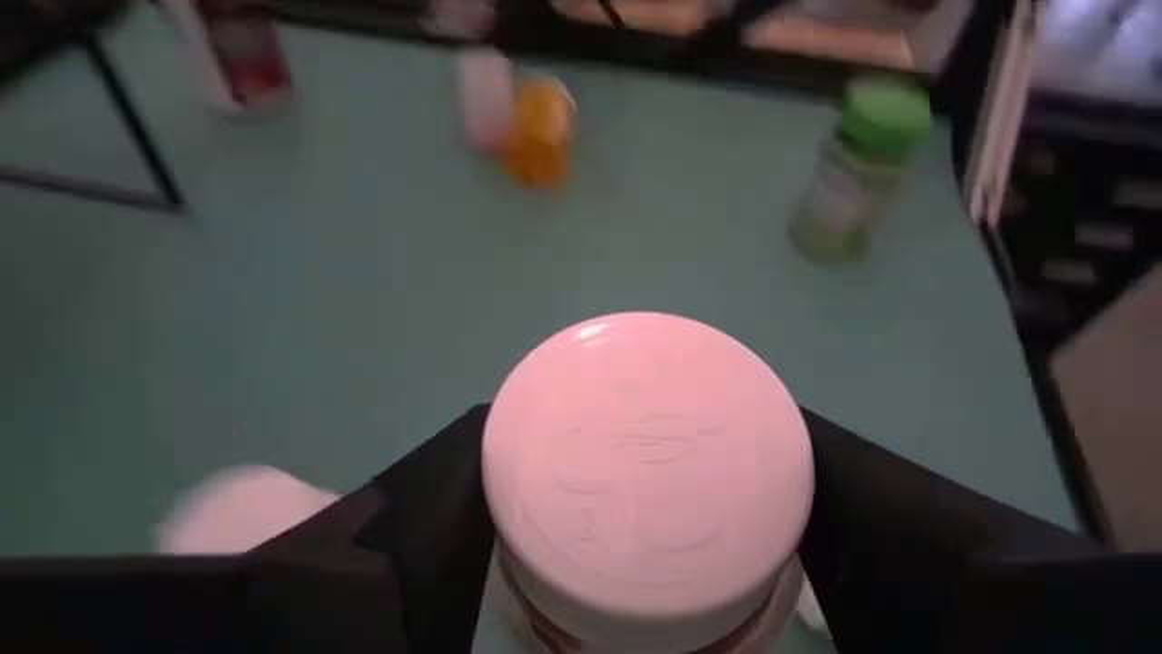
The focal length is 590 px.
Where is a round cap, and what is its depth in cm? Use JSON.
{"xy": [650, 475], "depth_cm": 8.6}
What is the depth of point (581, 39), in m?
0.508
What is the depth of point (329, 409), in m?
0.289
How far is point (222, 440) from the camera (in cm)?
27.5
